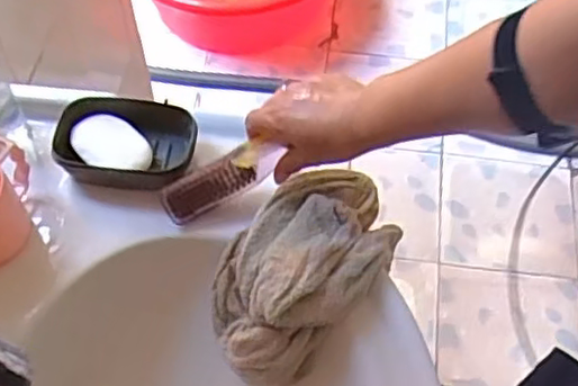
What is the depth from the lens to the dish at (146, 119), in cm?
70.8
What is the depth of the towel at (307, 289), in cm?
65.9
